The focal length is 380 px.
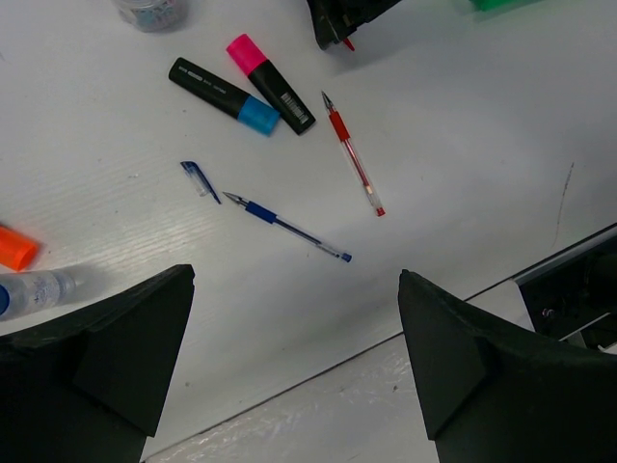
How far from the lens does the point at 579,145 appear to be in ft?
1.434

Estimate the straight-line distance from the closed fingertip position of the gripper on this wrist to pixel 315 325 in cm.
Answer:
22.8

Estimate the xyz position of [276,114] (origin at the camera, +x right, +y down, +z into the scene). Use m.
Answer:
(-0.030, -0.113, 0.355)

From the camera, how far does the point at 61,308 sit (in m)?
0.323

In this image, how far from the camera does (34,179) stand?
0.324 m

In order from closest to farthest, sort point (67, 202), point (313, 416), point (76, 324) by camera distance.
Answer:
point (76, 324)
point (67, 202)
point (313, 416)

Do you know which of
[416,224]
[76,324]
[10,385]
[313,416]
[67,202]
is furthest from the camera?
[416,224]

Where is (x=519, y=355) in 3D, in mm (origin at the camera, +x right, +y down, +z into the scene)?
(37, 21, 65)

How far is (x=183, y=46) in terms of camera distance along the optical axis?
1.163ft

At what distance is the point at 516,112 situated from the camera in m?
0.422

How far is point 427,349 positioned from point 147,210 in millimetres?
298

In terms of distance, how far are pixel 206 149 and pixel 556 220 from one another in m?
0.389

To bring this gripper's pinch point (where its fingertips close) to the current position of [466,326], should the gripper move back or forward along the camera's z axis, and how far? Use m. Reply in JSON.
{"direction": "back", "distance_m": 0.062}

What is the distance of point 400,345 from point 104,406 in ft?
1.079

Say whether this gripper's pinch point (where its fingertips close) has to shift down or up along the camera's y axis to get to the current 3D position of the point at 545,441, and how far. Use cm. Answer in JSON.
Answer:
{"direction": "down", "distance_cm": 1.7}

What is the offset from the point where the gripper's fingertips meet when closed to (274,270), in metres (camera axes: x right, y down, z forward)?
(-0.026, 0.017, 0.211)

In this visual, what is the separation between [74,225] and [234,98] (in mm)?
180

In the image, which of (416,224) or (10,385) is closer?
(10,385)

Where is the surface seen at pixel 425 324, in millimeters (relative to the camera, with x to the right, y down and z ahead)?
(35, 27, 113)

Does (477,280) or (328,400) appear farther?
(477,280)

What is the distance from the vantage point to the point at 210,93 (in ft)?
1.128

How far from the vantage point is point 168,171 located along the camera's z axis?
1.136ft

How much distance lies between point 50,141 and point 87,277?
4.85 inches

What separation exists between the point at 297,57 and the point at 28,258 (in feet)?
0.997

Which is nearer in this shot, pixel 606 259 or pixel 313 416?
pixel 313 416

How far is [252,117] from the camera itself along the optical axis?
349 millimetres

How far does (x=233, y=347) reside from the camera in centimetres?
35.0
